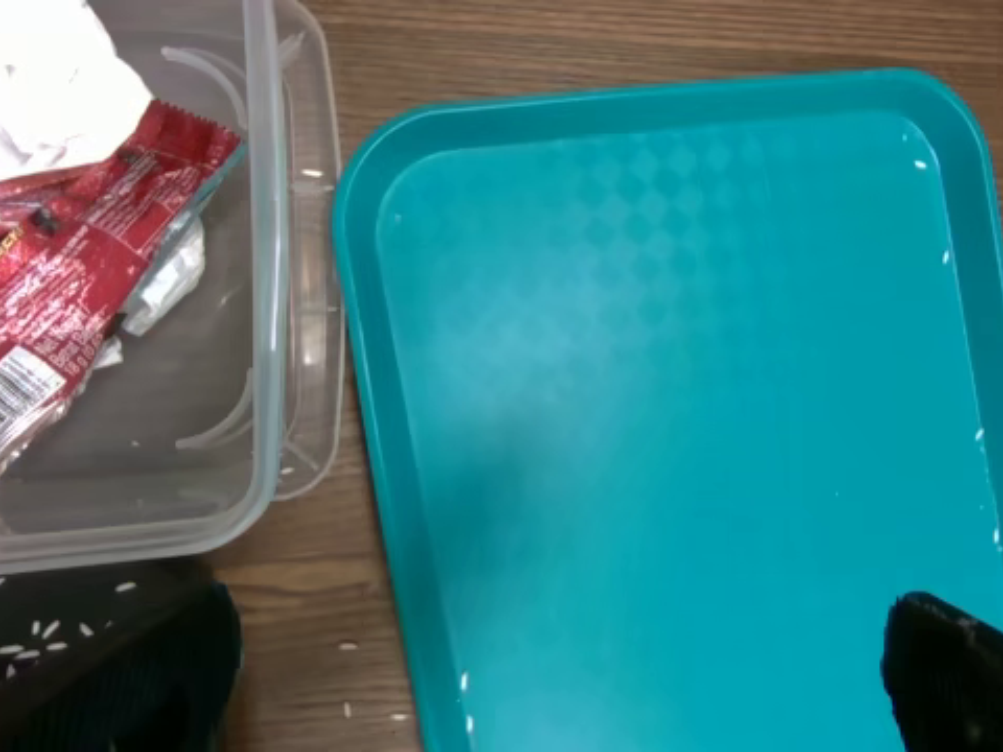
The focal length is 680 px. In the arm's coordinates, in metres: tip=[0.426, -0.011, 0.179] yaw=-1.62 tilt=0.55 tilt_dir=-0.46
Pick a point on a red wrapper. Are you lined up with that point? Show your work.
Red wrapper: at (26, 253)
Going straight down, the gripper lands at: (451, 480)
Offset right in the picture: about -0.131 m
Offset up in the picture: about 0.073 m
Picture right, in the arm's axes = (cos(yaw), sin(yaw)) = (cos(-1.62), sin(-1.62)) = (-0.049, -0.999)
Picture up, in the arm's axes = (-sin(yaw), cos(yaw)) = (0.999, -0.049)
Move = offset right * picture right + offset up * picture up = -0.131 * (-0.049, -0.999) + 0.073 * (0.999, -0.049) = (0.079, 0.127) m
New position = tip + move = (0.426, -0.011) + (0.079, 0.127) = (0.505, 0.116) m
Length of the move = sqrt(0.079^2 + 0.127^2) = 0.150 m
Lined up (within 0.02 m)? 0.150 >= 0.02, so no
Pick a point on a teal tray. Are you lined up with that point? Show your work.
Teal tray: at (680, 295)
Going straight down, the gripper lands at: (451, 480)
Offset right in the picture: about 0.097 m
Offset up in the picture: about 0.079 m
Picture right, in the arm's axes = (cos(yaw), sin(yaw)) = (cos(-1.62), sin(-1.62)) = (-0.049, -0.999)
Picture up, in the arm's axes = (-sin(yaw), cos(yaw)) = (0.999, -0.049)
Move = offset right * picture right + offset up * picture up = 0.097 * (-0.049, -0.999) + 0.079 * (0.999, -0.049) = (0.074, -0.101) m
New position = tip + move = (0.426, -0.011) + (0.074, -0.101) = (0.500, -0.112) m
Length of the move = sqrt(0.074^2 + (-0.101)^2) = 0.125 m
Lined up (within 0.02 m)? 0.125 >= 0.02, so no
